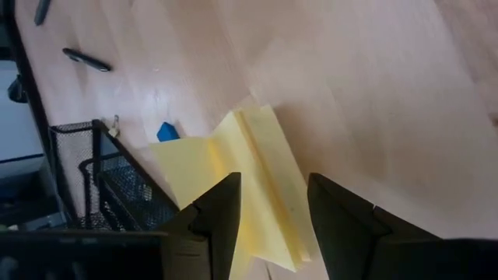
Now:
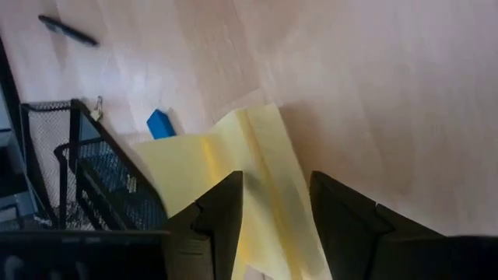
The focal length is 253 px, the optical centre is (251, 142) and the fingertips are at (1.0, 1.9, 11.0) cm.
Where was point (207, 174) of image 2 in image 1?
[214, 175]
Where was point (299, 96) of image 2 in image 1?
[285, 96]
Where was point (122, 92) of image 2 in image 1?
[136, 110]
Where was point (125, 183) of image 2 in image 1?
[142, 192]
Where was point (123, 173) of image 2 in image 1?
[139, 184]
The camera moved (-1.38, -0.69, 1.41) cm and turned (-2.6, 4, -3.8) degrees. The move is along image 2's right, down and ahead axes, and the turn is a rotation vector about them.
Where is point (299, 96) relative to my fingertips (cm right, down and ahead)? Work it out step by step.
Same point in image 1: (285, 96)
Lens distortion: small
Without the rotation = (285, 96) rotated by (2.6, -4, 3.8) degrees = (271, 86)
Disparity in x = 271 − 299 = -28 px
Pixels from centre = 271 − 251 = 20 px
Depth = (focal length × move right − pixels from centre × move ahead) / disparity = (253 × (-1.38) − 20 × 1.41) / (-28) = (-349.14 − 28.2) / (-28) = -377.34 / (-28) = 13.5 cm
Right of the camera = (x − centre x) × depth / focal length = (299 − 251) × 13.5 / 253 = 2.6 cm
Down from the camera = (y − centre y) × depth / focal length = (96 − 142) × 13.5 / 253 = -2.5 cm
From the fingertips = (right, down, depth) − fingertips = (2.6, -2.5, 13.5) − (1.0, 1.9, 11.0) = (1.6, -4.4, 2.5) cm
Would closing now pinch that exact spot? no
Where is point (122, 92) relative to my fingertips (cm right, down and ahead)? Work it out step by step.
Same point in image 1: (136, 110)
Lens distortion: small
Without the rotation = (136, 110) rotated by (2.6, -4, 3.8) degrees = (116, 88)
Disparity in x = 116 − 122 = -6 px, too small to triangulate
Depth by eye ≈ 23.3 cm
Right of the camera ≈ -12.0 cm
Down from the camera ≈ -4.7 cm
From the fingertips = (right, down, depth) − fingertips = (-12.0, -4.7, 23.3) − (1.0, 1.9, 11.0) = (-13.0, -6.6, 12.3) cm
Would closing now pinch that exact spot? no
